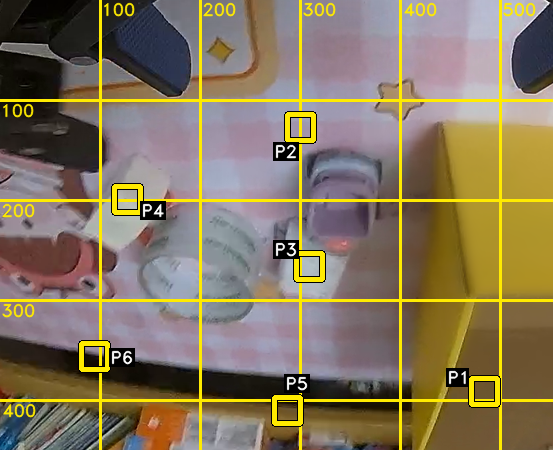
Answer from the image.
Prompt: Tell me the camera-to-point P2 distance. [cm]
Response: 27.6 cm

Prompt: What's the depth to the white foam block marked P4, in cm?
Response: 28.6 cm

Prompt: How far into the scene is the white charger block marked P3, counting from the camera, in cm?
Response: 32.2 cm

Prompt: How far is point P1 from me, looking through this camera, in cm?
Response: 36.0 cm

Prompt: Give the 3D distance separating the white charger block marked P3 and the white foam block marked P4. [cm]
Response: 12.3 cm

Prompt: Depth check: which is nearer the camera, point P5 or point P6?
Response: point P5

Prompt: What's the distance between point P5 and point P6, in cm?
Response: 37.3 cm

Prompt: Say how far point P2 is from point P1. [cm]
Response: 25.8 cm

